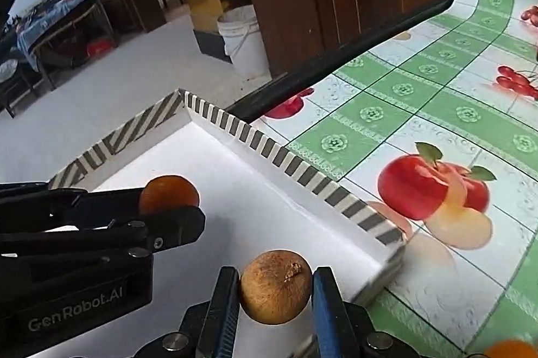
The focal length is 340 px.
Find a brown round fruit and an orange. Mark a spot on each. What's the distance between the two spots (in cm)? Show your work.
Brown round fruit: pixel (277, 281), depth ≈ 11.2 cm
Orange: pixel (515, 357), depth ≈ 10.8 cm
Gap in the image plane ≈ 11.7 cm
Depth gap = 11.2 − 10.8 = 0.4 cm
Total distance = √(gap in the image plane² + depth gap²) = √(11.7² + 0.4²) = 11.7 cm
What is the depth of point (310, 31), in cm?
137.2
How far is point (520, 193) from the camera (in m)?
0.19
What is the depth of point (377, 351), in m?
0.07
